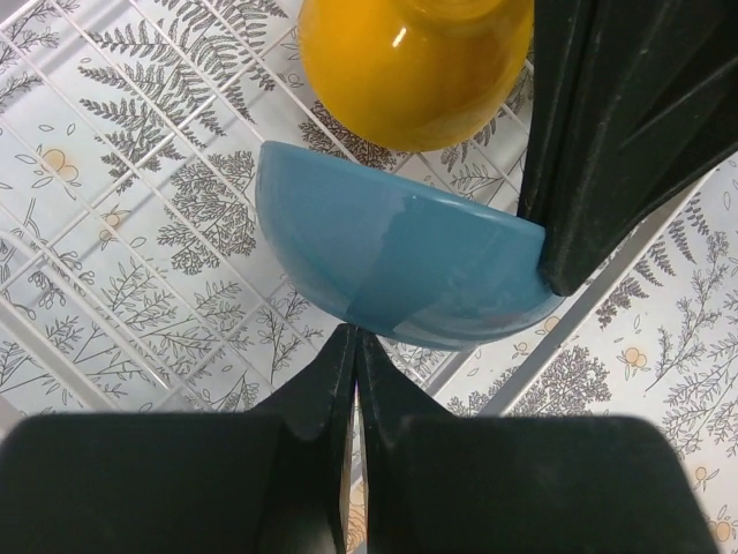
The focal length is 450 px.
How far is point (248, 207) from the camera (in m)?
0.254
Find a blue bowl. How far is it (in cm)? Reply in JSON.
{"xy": [411, 262], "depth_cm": 10.9}
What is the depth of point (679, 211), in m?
0.300
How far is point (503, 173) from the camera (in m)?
0.280
